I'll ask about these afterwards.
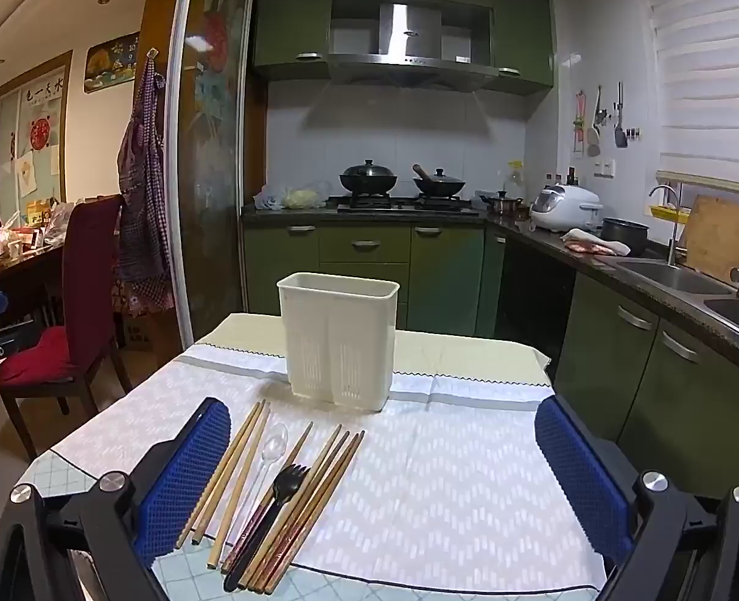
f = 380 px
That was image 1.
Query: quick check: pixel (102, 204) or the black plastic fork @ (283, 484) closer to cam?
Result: black plastic fork @ (283, 484)
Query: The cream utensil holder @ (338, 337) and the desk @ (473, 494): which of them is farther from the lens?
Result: cream utensil holder
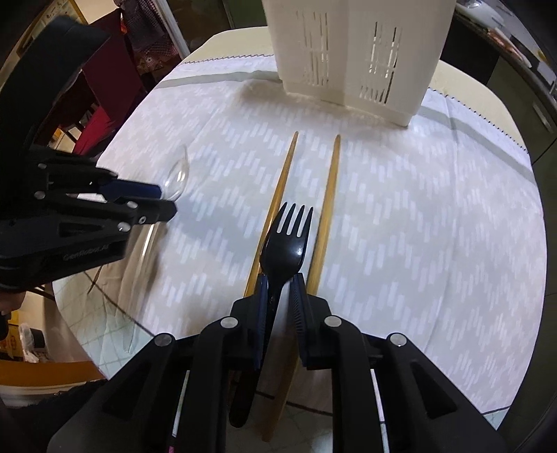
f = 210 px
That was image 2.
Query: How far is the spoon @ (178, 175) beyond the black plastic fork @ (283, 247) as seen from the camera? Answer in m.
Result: 0.04
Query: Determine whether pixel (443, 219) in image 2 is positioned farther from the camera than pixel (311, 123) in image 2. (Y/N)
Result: N
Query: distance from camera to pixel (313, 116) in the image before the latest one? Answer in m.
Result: 2.17
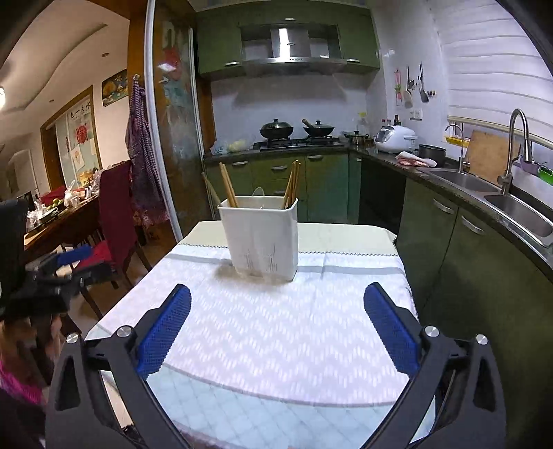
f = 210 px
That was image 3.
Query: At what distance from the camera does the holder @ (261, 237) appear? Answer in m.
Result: 0.38
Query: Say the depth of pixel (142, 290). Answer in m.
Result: 0.41
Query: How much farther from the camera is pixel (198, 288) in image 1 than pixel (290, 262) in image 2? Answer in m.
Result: 1.25
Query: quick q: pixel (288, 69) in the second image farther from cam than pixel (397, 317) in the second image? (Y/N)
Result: Y
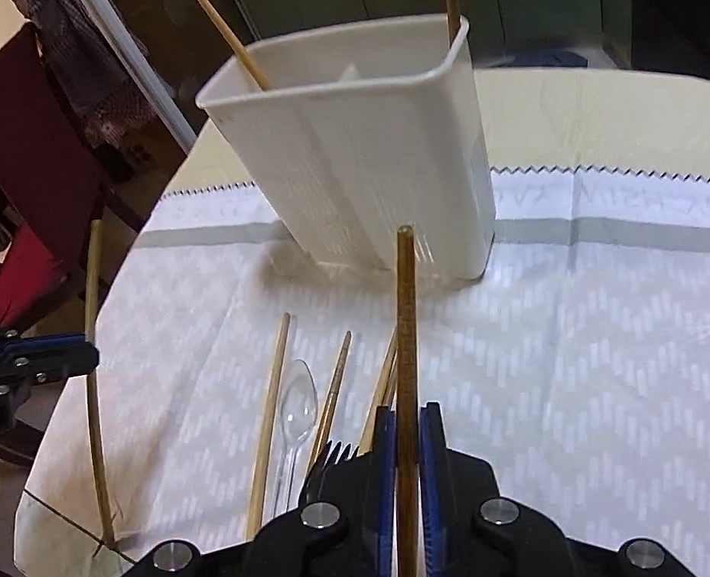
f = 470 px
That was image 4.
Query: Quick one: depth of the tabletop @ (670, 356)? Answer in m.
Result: 0.23
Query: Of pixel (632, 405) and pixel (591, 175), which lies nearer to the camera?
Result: pixel (632, 405)
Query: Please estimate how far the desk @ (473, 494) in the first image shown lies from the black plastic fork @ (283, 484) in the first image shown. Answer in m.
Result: 0.19
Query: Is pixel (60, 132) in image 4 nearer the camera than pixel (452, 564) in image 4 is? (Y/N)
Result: N
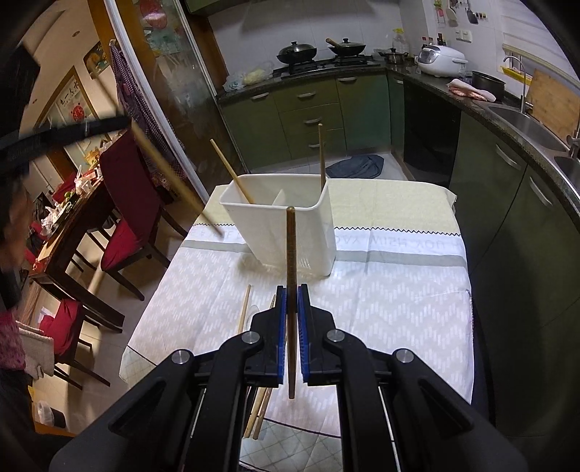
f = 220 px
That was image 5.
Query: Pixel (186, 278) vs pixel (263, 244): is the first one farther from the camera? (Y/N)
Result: Y
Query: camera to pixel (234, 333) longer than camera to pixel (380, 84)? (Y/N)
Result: N
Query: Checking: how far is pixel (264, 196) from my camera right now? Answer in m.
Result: 0.33
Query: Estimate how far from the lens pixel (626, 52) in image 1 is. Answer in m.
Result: 1.19
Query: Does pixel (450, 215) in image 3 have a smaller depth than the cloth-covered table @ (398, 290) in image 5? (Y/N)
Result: N
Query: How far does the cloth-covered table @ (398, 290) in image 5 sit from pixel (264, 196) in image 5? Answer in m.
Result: 0.25
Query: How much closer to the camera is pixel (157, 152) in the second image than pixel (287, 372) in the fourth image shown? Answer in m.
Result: 0.12
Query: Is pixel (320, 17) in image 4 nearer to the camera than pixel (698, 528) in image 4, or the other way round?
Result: pixel (698, 528) in image 4
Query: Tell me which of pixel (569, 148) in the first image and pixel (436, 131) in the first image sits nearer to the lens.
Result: pixel (569, 148) in the first image
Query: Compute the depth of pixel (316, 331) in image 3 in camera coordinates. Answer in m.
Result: 0.31
